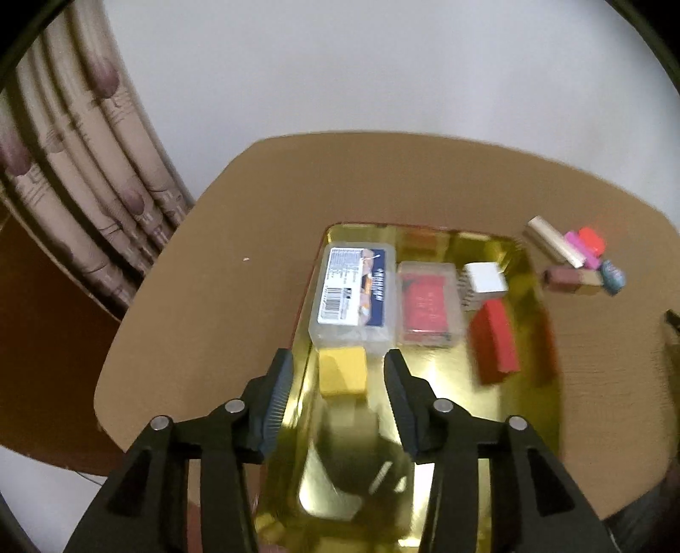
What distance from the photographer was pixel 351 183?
338 mm

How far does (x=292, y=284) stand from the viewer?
0.818 ft

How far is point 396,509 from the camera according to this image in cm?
12.5

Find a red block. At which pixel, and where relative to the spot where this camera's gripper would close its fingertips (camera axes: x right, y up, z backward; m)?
(495, 343), offset (0.111, -0.003, -0.027)

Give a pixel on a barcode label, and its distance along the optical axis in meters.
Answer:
[355, 294], 0.188 meters

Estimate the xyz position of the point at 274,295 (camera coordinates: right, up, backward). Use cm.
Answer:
(-6.1, -0.6, -24.4)

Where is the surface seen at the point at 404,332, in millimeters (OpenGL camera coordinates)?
(48, -31, -182)

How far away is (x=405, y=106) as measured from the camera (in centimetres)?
38.7

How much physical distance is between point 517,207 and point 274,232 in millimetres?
323

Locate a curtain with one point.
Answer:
(64, 170)

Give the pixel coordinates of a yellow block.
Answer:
(343, 371)

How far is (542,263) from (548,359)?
6.06 inches

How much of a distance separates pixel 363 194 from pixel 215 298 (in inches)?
8.58

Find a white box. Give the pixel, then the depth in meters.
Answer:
(485, 279), 0.187 meters

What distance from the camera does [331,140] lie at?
0.43 meters

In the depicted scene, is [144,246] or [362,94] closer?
[362,94]

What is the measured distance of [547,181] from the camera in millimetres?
318

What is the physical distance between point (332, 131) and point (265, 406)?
0.52 metres

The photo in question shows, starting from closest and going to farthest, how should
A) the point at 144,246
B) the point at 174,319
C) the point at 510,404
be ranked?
the point at 510,404 < the point at 174,319 < the point at 144,246

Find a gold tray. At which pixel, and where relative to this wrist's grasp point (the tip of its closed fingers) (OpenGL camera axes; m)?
[540,383], offset (0.136, -0.029, 0.001)

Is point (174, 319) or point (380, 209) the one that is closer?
point (174, 319)

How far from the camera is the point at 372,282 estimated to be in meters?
0.19

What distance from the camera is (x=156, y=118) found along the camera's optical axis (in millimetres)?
444
